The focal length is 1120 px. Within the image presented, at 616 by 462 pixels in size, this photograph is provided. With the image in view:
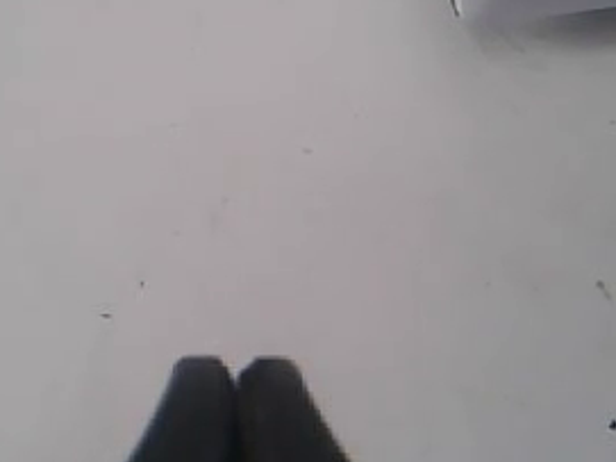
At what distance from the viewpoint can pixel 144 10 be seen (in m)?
0.484

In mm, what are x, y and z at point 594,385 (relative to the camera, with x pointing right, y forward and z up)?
(77, 318, -42)

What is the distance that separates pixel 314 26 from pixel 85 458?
8.83 inches

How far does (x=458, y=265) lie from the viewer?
0.356 m

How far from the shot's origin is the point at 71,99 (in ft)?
1.447

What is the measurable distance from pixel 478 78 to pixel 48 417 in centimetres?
20.9

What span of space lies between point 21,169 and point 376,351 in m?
0.159

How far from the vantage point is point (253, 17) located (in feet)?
1.551

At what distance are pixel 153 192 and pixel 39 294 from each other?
0.192 feet

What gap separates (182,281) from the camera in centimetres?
36.0

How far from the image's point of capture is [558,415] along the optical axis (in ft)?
1.021

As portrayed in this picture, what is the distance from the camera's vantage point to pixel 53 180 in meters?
0.404

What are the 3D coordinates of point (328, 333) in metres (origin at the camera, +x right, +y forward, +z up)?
(0.006, 0.339, -0.030)

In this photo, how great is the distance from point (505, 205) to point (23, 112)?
7.55 inches

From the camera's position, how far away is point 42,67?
459 mm

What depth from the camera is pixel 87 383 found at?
1.083ft

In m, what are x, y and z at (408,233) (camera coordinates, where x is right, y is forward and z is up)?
(0.032, 0.370, -0.001)

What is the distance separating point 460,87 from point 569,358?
0.443ft
